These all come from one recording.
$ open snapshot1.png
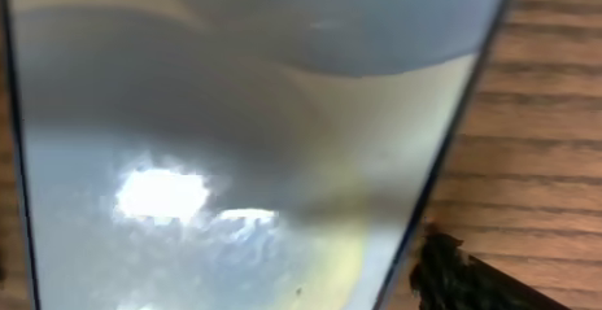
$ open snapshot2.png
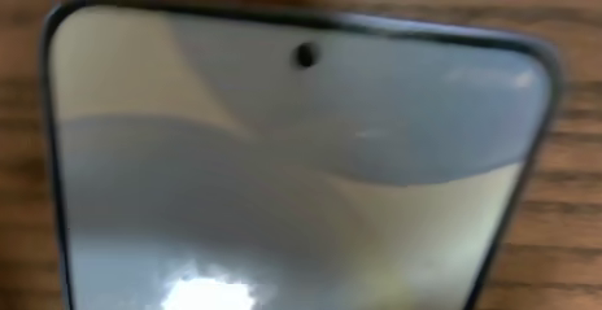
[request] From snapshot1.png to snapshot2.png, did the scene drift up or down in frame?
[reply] down
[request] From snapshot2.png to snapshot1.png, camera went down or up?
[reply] down
